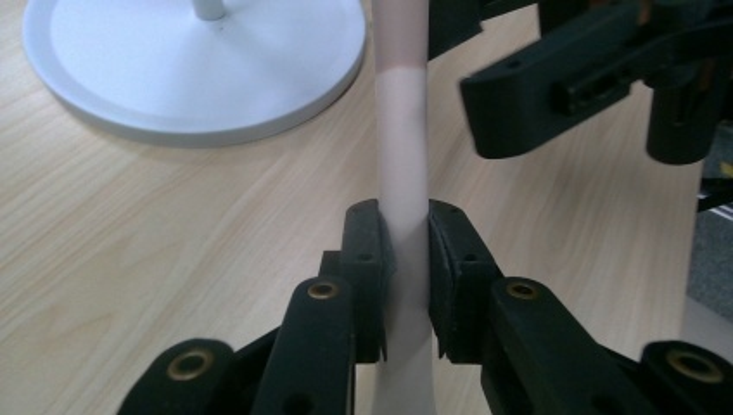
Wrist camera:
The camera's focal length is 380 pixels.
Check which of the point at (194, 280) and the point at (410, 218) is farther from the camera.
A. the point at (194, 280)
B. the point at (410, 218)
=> A
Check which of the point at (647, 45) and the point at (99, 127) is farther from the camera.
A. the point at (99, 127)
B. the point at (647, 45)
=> A
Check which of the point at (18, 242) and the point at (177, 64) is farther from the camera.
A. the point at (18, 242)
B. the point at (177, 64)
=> B
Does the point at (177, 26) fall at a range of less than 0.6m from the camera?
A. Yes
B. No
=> A
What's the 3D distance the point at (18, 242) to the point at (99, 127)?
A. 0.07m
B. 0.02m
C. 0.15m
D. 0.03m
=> A
